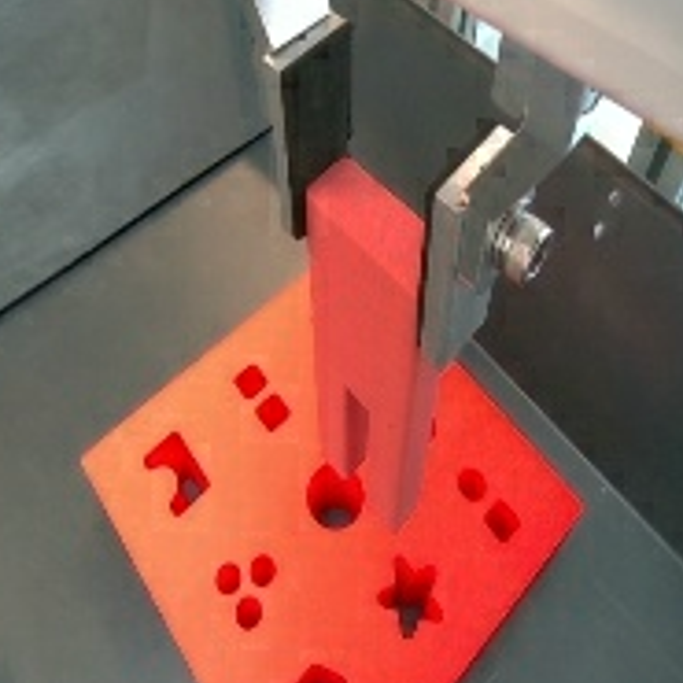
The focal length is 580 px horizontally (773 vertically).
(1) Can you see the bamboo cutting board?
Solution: no
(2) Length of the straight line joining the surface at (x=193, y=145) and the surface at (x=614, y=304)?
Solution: As the crow flies, the surface at (x=193, y=145) to the surface at (x=614, y=304) is 38.9 centimeters.
